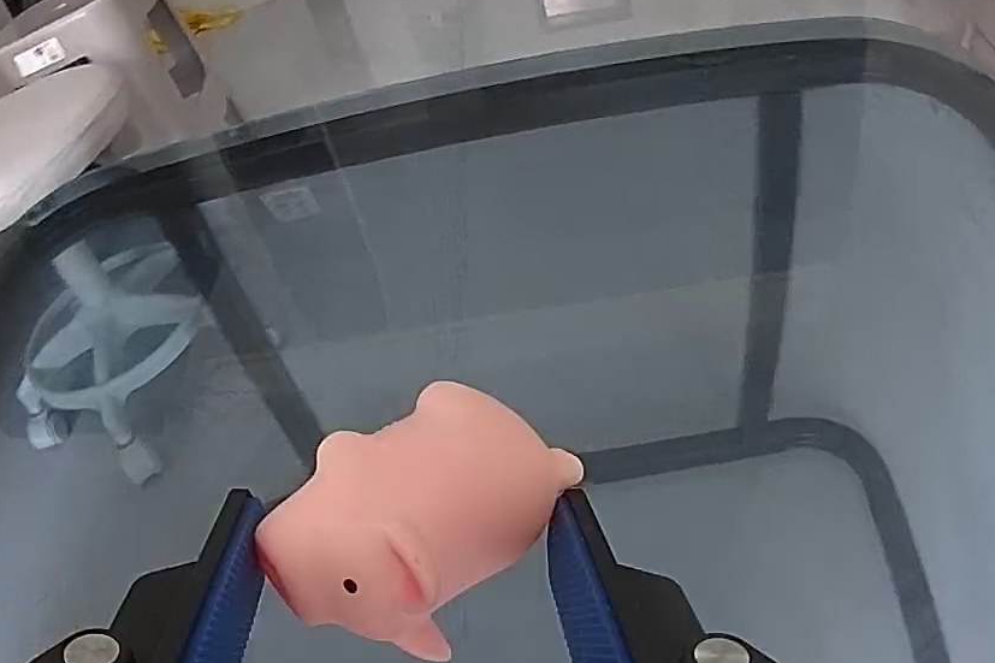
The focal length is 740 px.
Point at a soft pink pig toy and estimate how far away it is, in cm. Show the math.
Pixel: (410, 513)
Endpoints: (318, 449), (488, 575)
Size in pixels = √((488 - 318)² + (575 - 449)²) = 212 px
True size ≈ 3.2 cm
Distance = focal length × true size / size in pixels = 740 × 3.2 / 212 = 11.2 cm
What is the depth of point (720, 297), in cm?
29.5
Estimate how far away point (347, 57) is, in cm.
174.1
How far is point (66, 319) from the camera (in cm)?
41.5
